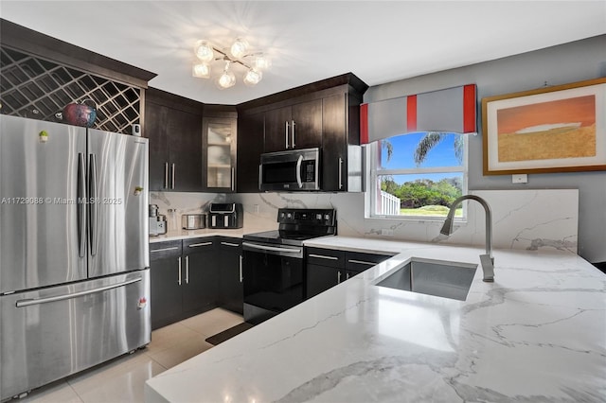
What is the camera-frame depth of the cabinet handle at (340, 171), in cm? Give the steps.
Edges: (340, 157), (340, 189)
True size across the line of sight ≈ 28.6 cm
Size in pixels = 189 − 157 = 32 px
Focal length ≈ 300 px
Depth = focal length × true size / size in pixels = 300 × 28.6 / 32 = 268.1 cm
